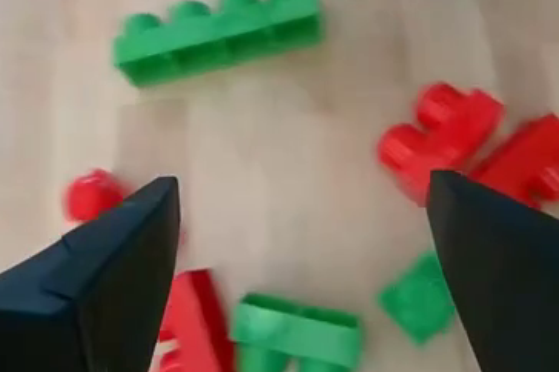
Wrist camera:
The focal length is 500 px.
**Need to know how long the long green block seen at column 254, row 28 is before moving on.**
Somewhere around 125mm.

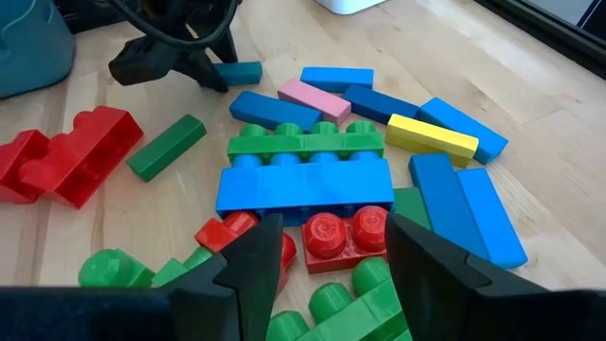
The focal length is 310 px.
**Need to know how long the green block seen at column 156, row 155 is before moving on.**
Somewhere around 74mm.

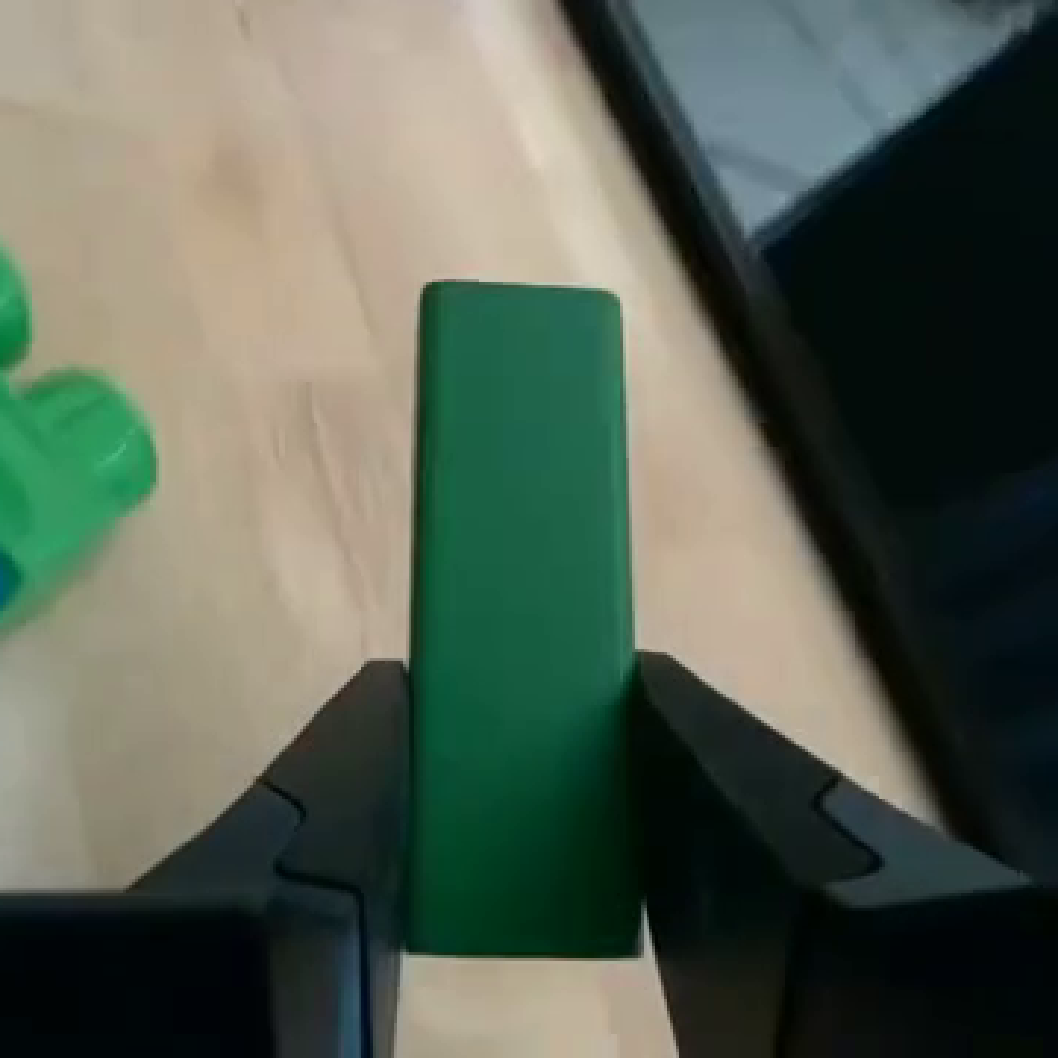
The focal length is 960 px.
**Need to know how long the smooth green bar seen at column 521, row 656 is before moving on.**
Somewhere around 73mm.

